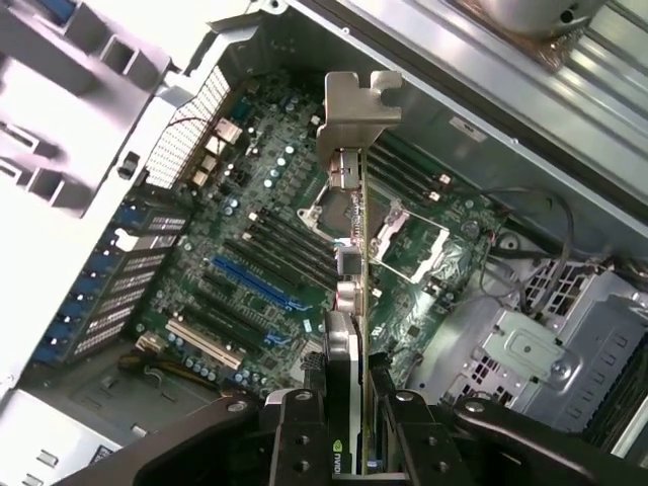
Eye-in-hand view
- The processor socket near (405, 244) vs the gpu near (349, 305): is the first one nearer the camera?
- no
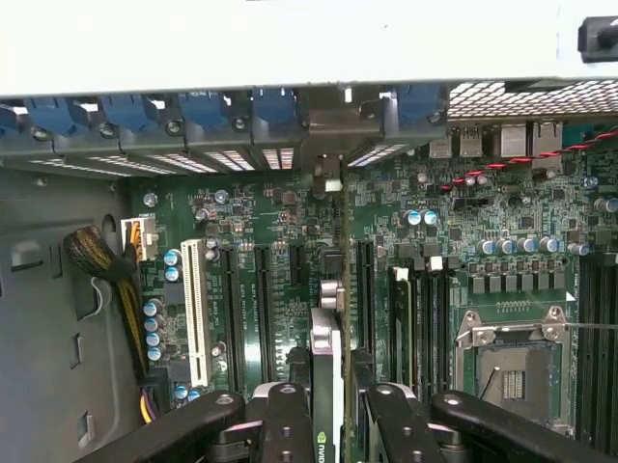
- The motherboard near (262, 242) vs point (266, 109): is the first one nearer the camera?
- no
